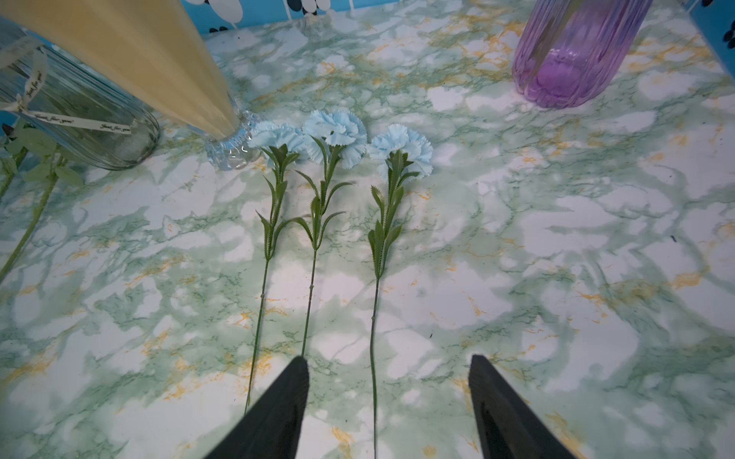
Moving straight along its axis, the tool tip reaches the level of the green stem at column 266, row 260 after 16.9 centimeters.
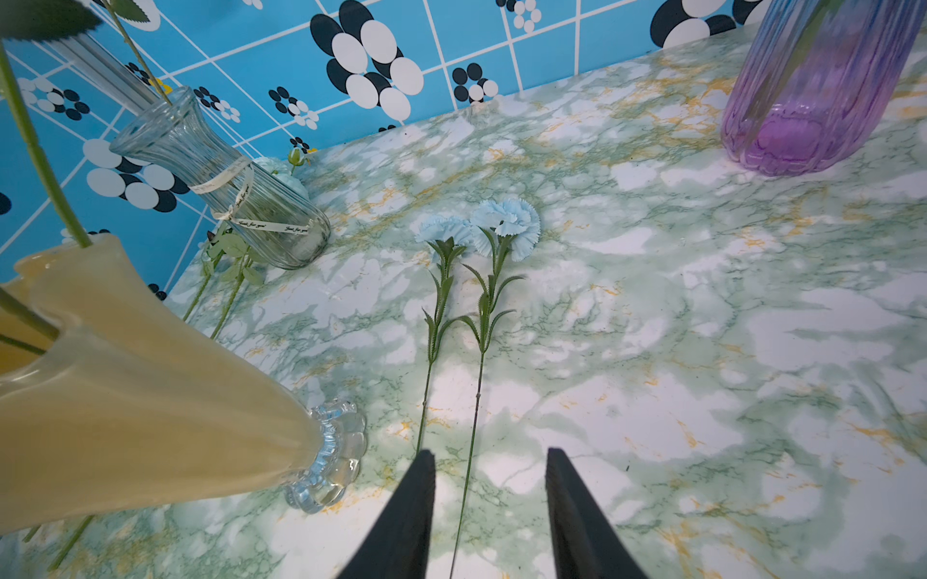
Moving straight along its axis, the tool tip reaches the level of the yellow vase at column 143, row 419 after 5.2 centimeters.
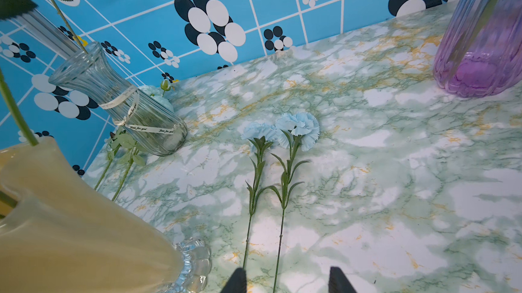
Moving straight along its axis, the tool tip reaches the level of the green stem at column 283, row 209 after 17.4 centimeters.
